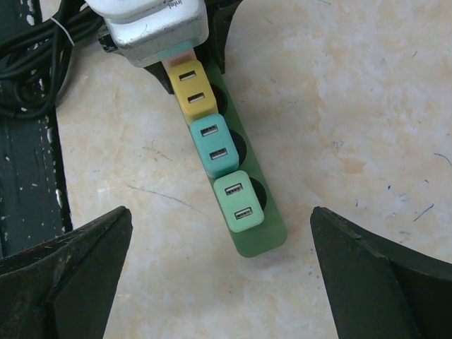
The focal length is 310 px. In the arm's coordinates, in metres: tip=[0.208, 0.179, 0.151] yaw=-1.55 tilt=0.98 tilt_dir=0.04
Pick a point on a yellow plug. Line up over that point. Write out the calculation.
Yellow plug: pixel (190, 82)
Going straight down, the gripper lands at: (226, 211)
Gap right in the image ~ -0.027 m
Gap up in the image ~ 0.092 m
Image right, in the arm's axes = (cos(yaw), sin(yaw)) = (cos(-1.55), sin(-1.55)) = (0.021, -1.000)
Image up, in the arm's axes = (-sin(yaw), cos(yaw)) = (1.000, 0.021)
Move = gap right * image right + gap up * image up = -0.027 * (0.021, -1.000) + 0.092 * (1.000, 0.021) = (0.091, 0.029) m
Target = tip + move = (0.208, 0.179) + (0.091, 0.029) = (0.299, 0.208) m
Length of the move = sqrt(0.091**2 + 0.029**2) = 0.096 m
Lined up before the move (within 0.02 m)? 0.096 >= 0.02, so no
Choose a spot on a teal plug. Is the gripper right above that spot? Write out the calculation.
Teal plug: pixel (209, 130)
Going straight down, the gripper lands at: (226, 211)
Gap right in the image ~ -0.013 m
Gap up in the image ~ 0.057 m
Image right, in the arm's axes = (cos(yaw), sin(yaw)) = (cos(-1.55), sin(-1.55)) = (0.021, -1.000)
Image up, in the arm's axes = (-sin(yaw), cos(yaw)) = (1.000, 0.021)
Move = gap right * image right + gap up * image up = -0.013 * (0.021, -1.000) + 0.057 * (1.000, 0.021) = (0.057, 0.014) m
Target = tip + move = (0.208, 0.179) + (0.057, 0.014) = (0.265, 0.193) m
Length of the move = sqrt(0.057**2 + 0.014**2) = 0.059 m
Lined up (within 0.02 m)? 0.059 >= 0.02, so no
